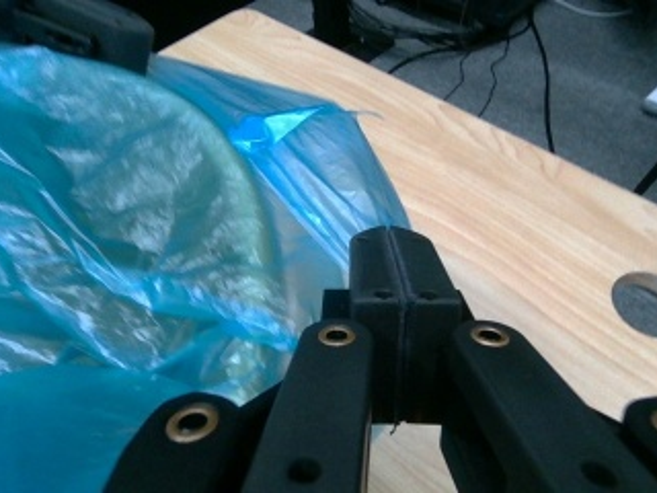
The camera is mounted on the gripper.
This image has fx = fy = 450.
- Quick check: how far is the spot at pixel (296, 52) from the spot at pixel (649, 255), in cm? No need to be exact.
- ~40 centimetres
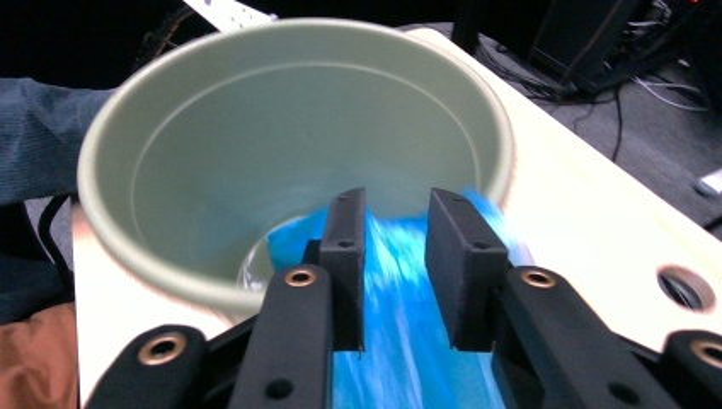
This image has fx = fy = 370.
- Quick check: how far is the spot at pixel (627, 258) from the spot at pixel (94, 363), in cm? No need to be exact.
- ~50 centimetres
